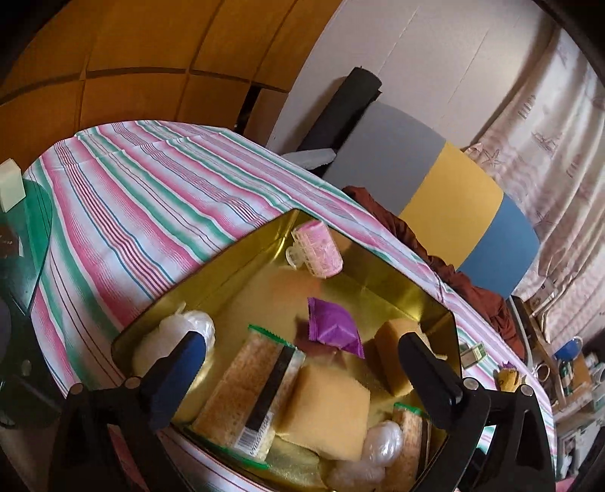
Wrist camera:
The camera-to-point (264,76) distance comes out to 83.1 cm.
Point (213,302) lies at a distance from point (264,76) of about 112.6 cm.
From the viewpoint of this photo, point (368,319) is 28.1 cm away.
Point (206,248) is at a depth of 25.6 cm.
